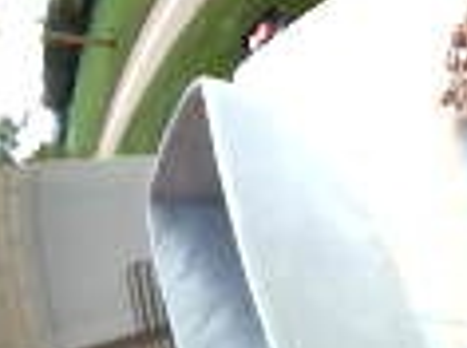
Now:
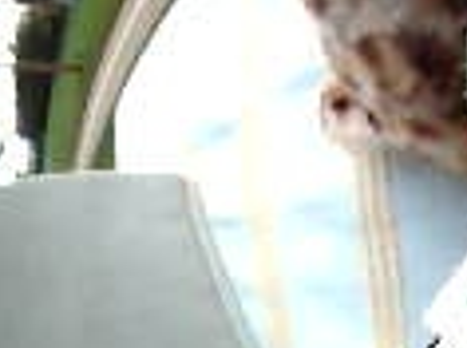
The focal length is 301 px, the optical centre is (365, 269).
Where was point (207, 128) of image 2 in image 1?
[356, 89]
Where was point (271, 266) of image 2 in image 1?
[396, 156]
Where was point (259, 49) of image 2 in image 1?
[398, 55]
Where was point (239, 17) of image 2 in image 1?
[383, 35]
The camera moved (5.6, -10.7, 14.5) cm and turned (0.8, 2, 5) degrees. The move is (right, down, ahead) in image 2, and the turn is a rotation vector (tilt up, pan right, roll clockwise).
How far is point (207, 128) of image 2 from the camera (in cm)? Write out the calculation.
In image 1: (356, 89)
Lens distortion: too large to triangulate
Depth by eye ≈ 15.4 cm
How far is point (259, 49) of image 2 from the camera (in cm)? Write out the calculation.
In image 1: (398, 55)
Lens distortion: too large to triangulate
Depth by eye ≈ 11.8 cm
